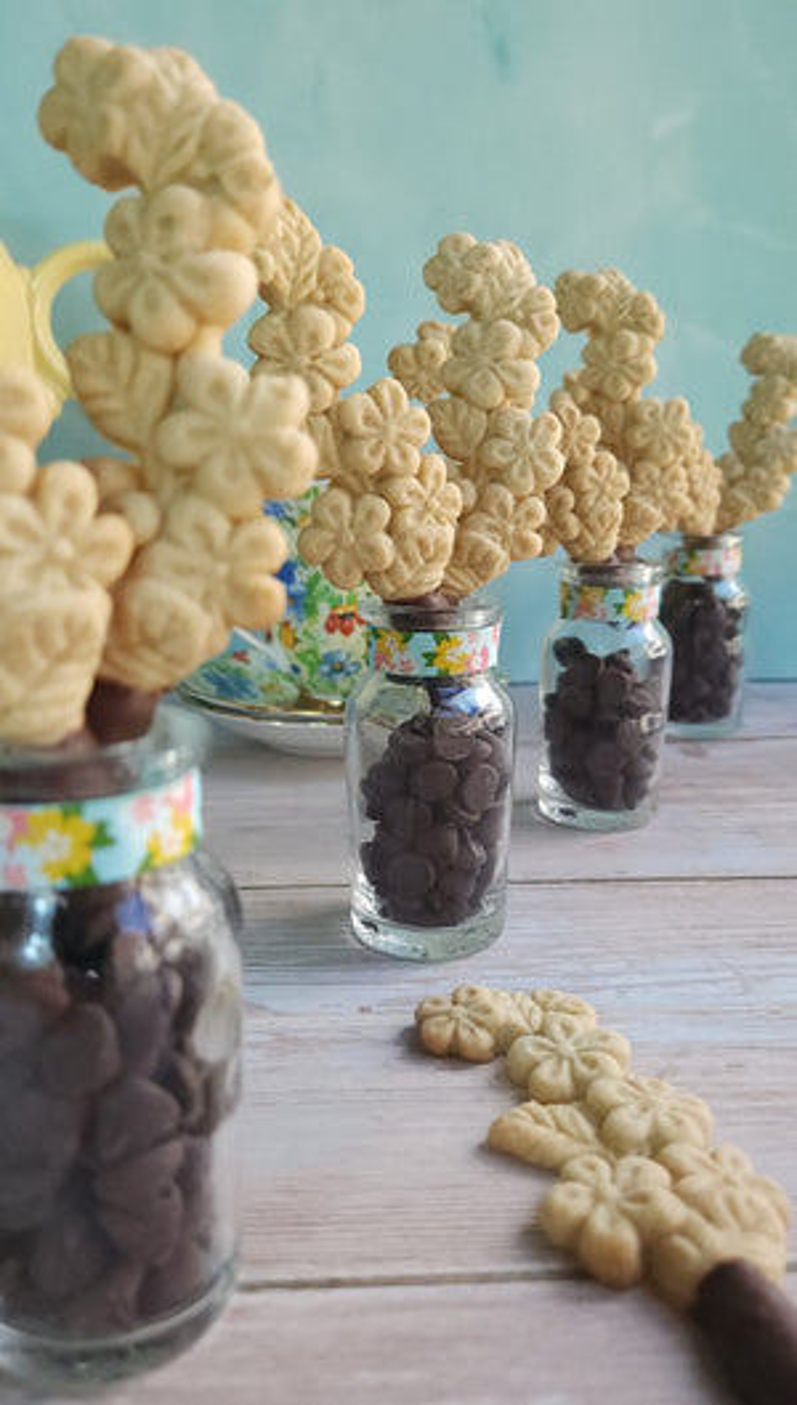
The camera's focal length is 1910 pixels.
- camera range gap the white saucer at column 277, row 726 over the flower-shaped shortbread cookie at column 192, row 593 (cm): 31.0
- which farther the daisy-shaped cookie at column 171, row 269 vs the floral teacup: floral teacup
- camera proximity the glass jar at column 429, row 782 vs the surface at column 718, row 540: glass jar at column 429, row 782
